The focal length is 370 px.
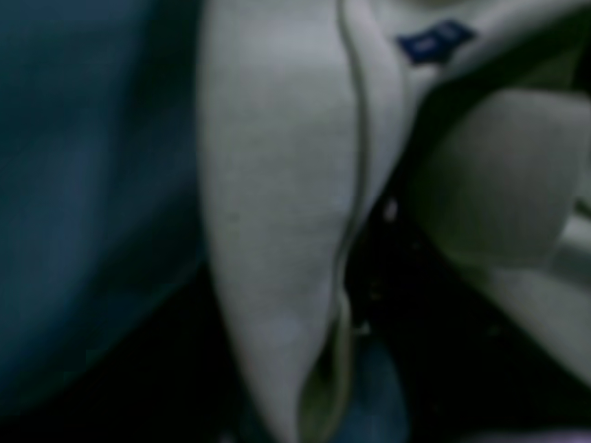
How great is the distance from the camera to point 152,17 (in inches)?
4.02

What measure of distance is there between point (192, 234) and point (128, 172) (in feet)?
0.076

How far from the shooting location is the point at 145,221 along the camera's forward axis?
0.349 ft

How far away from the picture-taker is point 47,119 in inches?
3.86

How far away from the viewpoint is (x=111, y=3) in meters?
0.099

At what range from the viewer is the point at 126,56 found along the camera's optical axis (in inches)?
3.99

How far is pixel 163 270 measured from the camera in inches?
4.29

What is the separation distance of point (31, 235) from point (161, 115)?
0.144ft

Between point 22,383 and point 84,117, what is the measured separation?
0.229 ft

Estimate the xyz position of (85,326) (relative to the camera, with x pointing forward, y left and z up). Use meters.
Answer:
(0.104, 0.055, -0.028)

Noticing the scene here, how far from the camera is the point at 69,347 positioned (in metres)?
0.104

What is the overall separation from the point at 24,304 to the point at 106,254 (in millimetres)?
22

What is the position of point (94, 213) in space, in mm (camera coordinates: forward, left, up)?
(103, 52, 2)

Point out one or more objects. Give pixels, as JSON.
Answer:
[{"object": "small blue label", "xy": [434, 41]}]

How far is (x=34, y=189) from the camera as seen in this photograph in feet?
0.323
